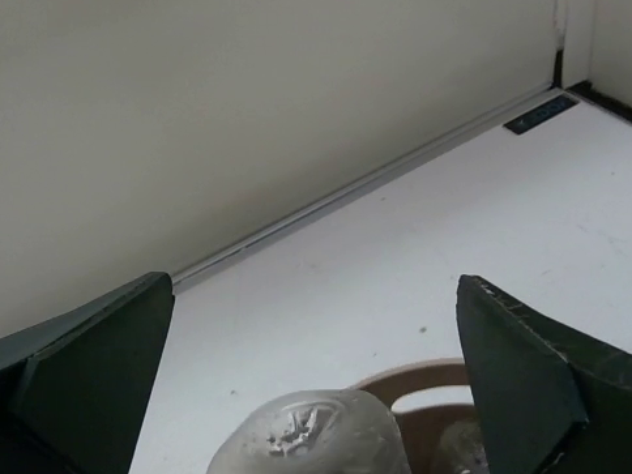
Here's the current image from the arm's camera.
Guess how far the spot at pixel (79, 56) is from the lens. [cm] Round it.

48 cm

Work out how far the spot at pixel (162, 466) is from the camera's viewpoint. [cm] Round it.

50 cm

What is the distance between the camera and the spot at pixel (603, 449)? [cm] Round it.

7 cm

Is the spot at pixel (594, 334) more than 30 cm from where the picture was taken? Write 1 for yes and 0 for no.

1

